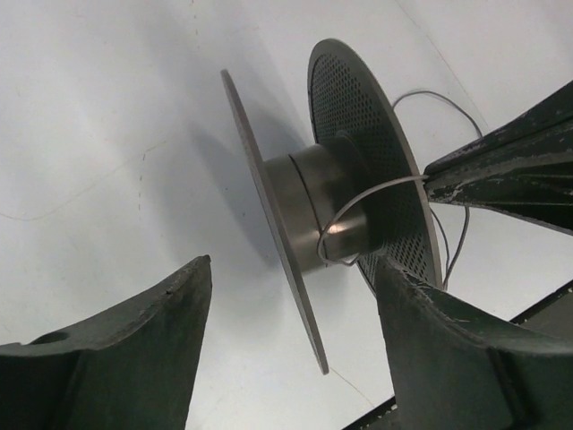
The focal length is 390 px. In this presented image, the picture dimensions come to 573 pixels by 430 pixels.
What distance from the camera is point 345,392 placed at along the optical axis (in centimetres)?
35.2

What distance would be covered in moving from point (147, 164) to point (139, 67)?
0.093 meters

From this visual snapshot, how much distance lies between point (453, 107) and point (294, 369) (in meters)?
0.297

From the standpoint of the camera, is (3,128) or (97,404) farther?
(3,128)

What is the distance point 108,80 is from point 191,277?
31.4 cm

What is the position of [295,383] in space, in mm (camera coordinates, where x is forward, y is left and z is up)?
(350, -9, -154)

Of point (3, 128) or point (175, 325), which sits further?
point (3, 128)

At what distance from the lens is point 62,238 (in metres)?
0.349

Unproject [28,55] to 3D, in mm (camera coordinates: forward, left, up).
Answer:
(360, 239, 148)

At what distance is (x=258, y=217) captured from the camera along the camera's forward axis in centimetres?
36.0

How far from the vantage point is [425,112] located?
37.6 centimetres

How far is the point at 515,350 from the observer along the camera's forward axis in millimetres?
55

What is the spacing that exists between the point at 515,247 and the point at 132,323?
0.387 meters

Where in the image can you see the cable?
(362,195)

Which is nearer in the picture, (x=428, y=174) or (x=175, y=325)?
(x=175, y=325)

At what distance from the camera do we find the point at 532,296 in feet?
1.208

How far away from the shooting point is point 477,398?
0.064 m

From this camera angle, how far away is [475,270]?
0.367 m

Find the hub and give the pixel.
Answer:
(318, 198)
